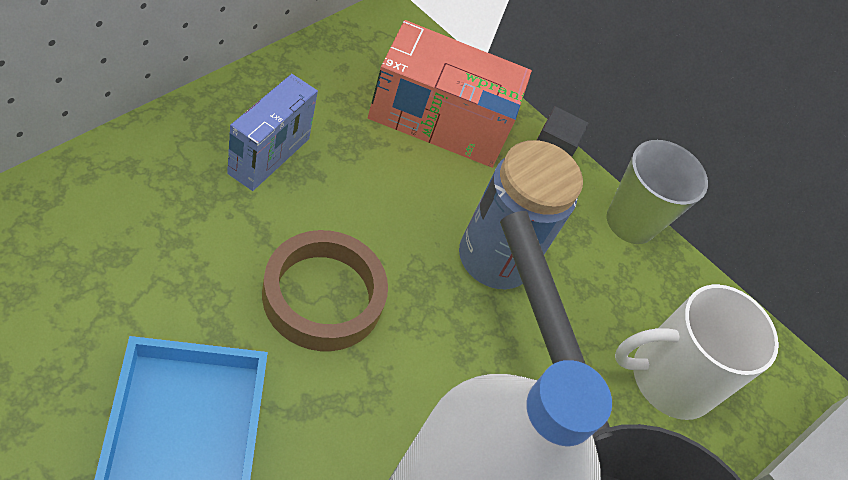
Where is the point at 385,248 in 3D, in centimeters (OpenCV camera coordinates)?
(-3.4, 0.7, 71.5)

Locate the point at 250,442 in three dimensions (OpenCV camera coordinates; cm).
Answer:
(-12.1, 14.1, 57.2)

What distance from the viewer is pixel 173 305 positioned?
640 mm

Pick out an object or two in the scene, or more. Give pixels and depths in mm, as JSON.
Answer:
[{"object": "cup", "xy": [664, 176], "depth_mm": 777}, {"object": "box", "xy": [448, 93], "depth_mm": 737}]

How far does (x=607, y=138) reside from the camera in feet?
4.024

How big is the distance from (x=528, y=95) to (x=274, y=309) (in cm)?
77.3

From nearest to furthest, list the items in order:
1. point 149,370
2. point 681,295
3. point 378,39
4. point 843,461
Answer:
point 149,370 < point 843,461 < point 681,295 < point 378,39

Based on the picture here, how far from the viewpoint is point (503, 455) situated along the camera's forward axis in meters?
0.341

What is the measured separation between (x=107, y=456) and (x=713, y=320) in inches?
19.09

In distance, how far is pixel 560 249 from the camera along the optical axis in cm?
76.0

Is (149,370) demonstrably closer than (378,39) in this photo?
Yes

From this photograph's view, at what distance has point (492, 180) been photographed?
2.120 ft

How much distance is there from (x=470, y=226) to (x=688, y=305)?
0.187 m

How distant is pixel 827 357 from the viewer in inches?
45.26

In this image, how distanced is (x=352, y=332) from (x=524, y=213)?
161mm

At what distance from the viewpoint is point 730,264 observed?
118.6 cm

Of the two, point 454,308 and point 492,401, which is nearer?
point 492,401

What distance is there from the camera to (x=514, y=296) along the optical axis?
0.719m
